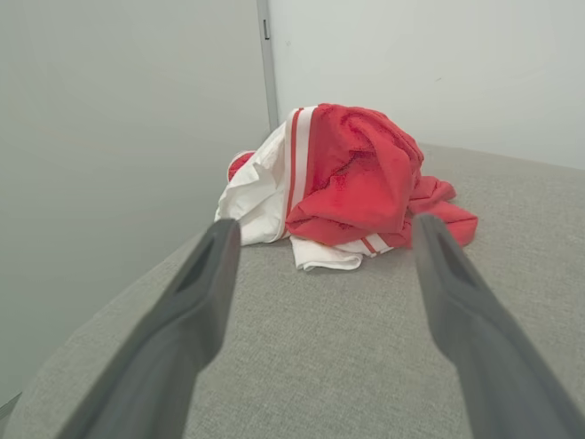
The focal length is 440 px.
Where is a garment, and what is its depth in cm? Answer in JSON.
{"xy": [331, 190], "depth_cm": 32.4}
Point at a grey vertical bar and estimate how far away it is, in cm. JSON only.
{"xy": [267, 67], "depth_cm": 84.8}
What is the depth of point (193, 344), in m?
0.08
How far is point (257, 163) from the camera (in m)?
0.32
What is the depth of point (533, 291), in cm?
30.1
